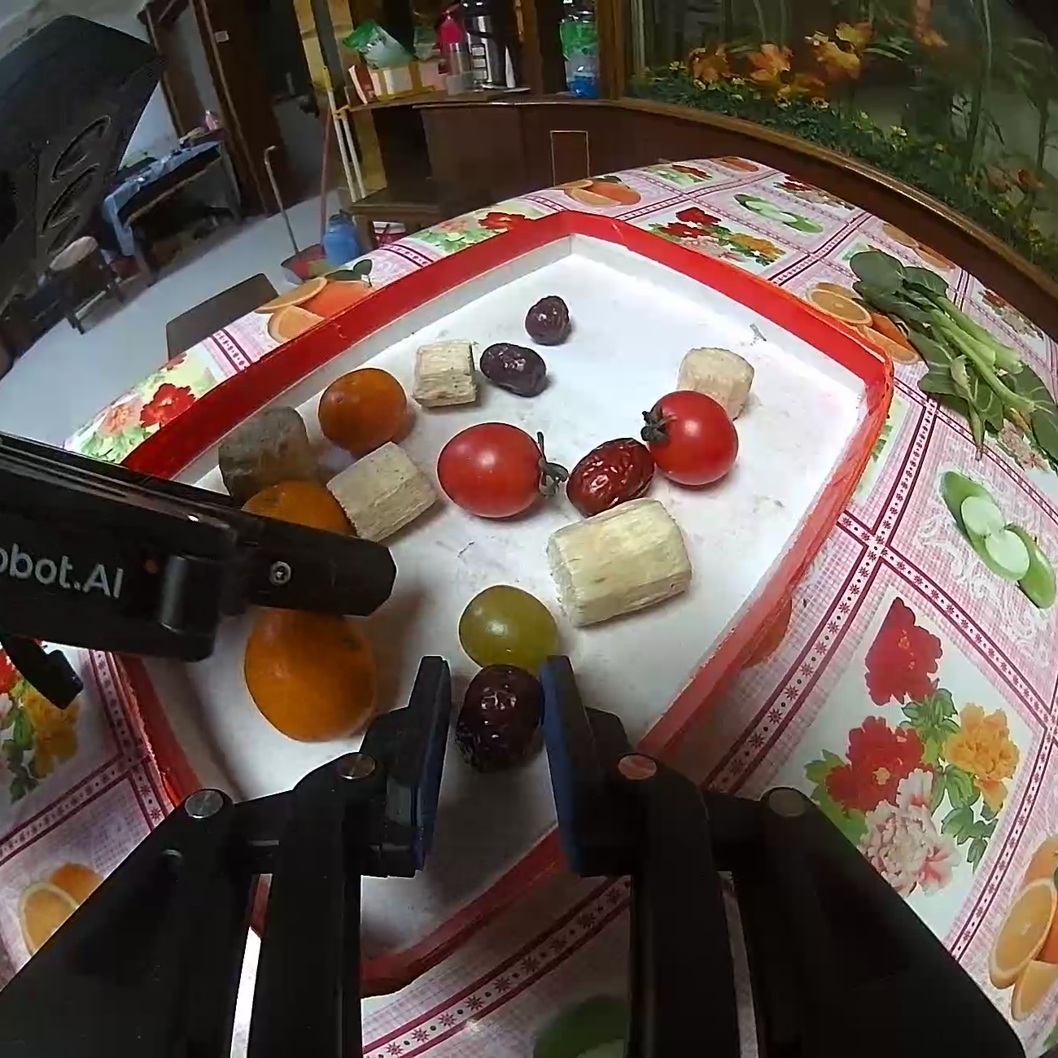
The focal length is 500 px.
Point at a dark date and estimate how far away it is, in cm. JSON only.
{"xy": [499, 717], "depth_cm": 10.9}
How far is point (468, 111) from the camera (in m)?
1.020
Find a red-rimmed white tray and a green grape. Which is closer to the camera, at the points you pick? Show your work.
Red-rimmed white tray: pixel (876, 408), depth ≈ 14.7 cm
Green grape: pixel (507, 627), depth ≈ 12.3 cm
Depths: 12.3 < 14.7
Closer to the camera: green grape
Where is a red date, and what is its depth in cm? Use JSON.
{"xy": [611, 477], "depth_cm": 14.8}
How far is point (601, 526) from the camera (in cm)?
12.9
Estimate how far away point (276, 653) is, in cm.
11.3
